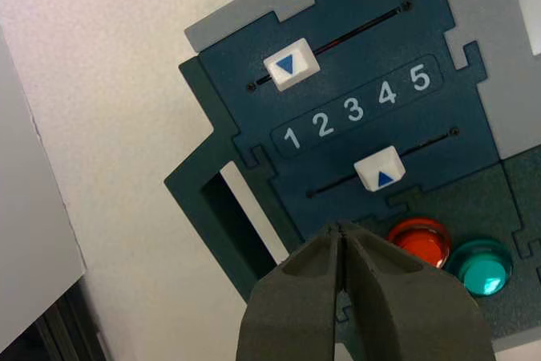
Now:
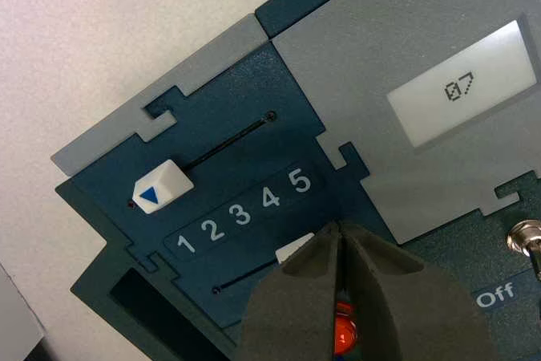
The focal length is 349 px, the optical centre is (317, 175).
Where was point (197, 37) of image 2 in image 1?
out of view
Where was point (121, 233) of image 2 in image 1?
[231, 120]
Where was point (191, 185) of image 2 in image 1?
[318, 68]
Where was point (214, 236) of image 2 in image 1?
[323, 131]
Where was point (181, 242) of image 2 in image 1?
[288, 136]
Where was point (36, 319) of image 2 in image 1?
[80, 255]
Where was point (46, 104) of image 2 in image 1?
[140, 26]
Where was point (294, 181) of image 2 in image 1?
[414, 78]
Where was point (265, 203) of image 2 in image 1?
[381, 99]
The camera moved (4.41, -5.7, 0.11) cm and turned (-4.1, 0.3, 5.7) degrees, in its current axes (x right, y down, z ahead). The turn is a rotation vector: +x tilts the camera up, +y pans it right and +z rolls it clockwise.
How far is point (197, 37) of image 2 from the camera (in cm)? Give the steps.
Match in image 1: out of view, so can't triangulate
Estimated depth ≈ 19.9 cm
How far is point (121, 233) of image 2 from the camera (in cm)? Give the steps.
Match in image 1: (231, 120)
Lens distortion: small
With the camera's turn undone = (231, 120) rotated by (4.1, -0.3, -5.7) degrees = (222, 103)
Disparity in y = 103 - 233 = -130 px
Pixels from centre = 103 - 175 = -72 px
Depth = (focal length · move down - pixels from centre · move ahead) / disparity = (349 · (-5.7) - (-72) · 0.11) / (-130) = (-1989.3 - (-7.92)) / (-130) = -1981.38 / (-130) = 15.2 cm
